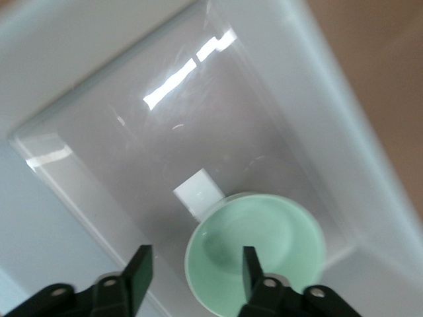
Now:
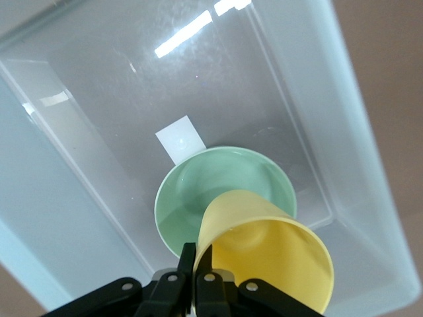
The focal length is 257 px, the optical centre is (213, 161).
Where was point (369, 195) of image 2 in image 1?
[385, 217]
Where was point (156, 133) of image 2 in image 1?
[174, 190]
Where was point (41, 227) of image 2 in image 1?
hidden
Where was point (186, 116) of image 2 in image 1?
[201, 169]
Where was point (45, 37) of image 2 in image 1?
[62, 117]
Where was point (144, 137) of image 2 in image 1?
[163, 194]
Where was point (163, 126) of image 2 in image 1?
[180, 182]
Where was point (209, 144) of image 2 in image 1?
[227, 191]
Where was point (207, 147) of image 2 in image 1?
[226, 196]
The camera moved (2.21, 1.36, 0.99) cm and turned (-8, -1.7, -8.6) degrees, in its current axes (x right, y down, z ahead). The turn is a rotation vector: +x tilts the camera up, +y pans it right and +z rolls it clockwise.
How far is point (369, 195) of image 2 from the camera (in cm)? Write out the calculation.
Match in image 1: (385, 217)
Lens distortion: small
With the camera's turn undone = (385, 217) rotated by (8, 1.7, 8.6) degrees = (384, 206)
Parallax in x = 384 - 369 = 15 px
Pixels from centre = 384 - 213 = 171 px
Depth = (focal length × move right - pixels from centre × move ahead) / parallax = (257 × 2.21 - 171 × 0.99) / 15 = (567.97 - 169.29) / 15 = 398.68 / 15 = 26.6 cm
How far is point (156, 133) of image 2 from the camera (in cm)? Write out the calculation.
Match in image 1: (174, 190)
Lens distortion: small
With the camera's turn undone = (174, 190) rotated by (8, 1.7, 8.6) degrees = (181, 149)
Parallax in x = 181 - 156 = 25 px
Pixels from centre = 181 - 213 = -32 px
Depth = (focal length × move right - pixels from centre × move ahead) / parallax = (257 × 2.21 - (-32) × 0.99) / 25 = (567.97 - (-31.68)) / 25 = 599.65 / 25 = 24.0 cm
